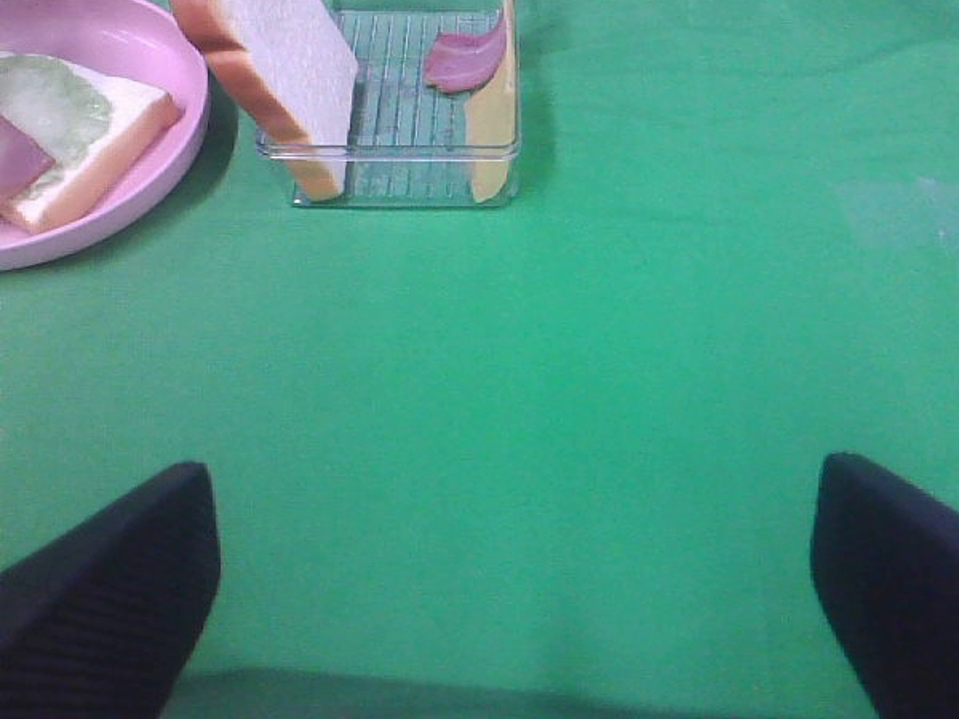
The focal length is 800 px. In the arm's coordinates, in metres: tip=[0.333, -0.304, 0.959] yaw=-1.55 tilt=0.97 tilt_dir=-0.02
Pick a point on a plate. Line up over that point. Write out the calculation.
Plate: pixel (157, 149)
Going straight down, the gripper lands at: (467, 718)
Error right in the picture ≈ -0.174 m
Error up in the picture ≈ 0.279 m
Picture right, in the arm's axes = (cos(yaw), sin(yaw)) = (cos(-1.55), sin(-1.55)) = (0.021, -1.000)
Picture up, in the arm's axes = (-sin(yaw), cos(yaw)) = (1.000, 0.021)
Move = error right * picture right + error up * picture up = -0.174 * (0.021, -1.000) + 0.279 * (1.000, 0.021) = (0.275, 0.180) m
Goal = tip + move = (0.333, -0.304) + (0.275, 0.180) = (0.608, -0.124) m
Distance to move = sqrt(0.275^2 + 0.180^2) = 0.329 m
Lined up before moving (within 0.02 m)? 0.329 >= 0.02, so no
